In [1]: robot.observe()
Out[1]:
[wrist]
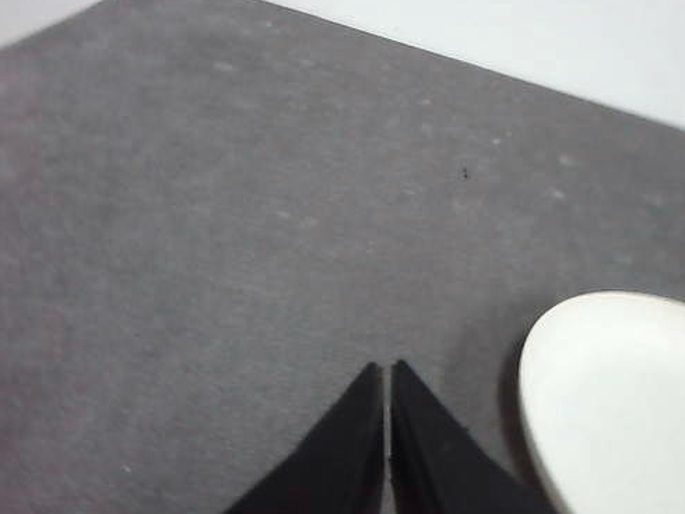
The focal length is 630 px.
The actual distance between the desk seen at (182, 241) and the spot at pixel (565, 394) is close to 8 in.
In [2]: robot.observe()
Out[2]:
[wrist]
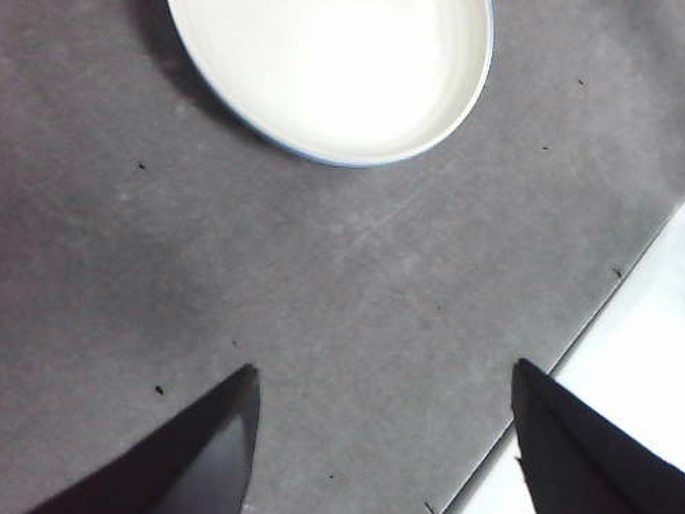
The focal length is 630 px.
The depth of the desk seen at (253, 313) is 14 in.
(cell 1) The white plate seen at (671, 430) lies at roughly 12 in from the camera.
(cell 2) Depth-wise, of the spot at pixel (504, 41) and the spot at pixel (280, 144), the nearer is the spot at pixel (280, 144).
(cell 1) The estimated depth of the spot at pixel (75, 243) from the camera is 12 in.
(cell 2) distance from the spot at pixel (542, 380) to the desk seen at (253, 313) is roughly 10 in
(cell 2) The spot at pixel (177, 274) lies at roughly 14 in from the camera.
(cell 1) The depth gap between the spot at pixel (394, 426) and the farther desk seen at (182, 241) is 9 in.
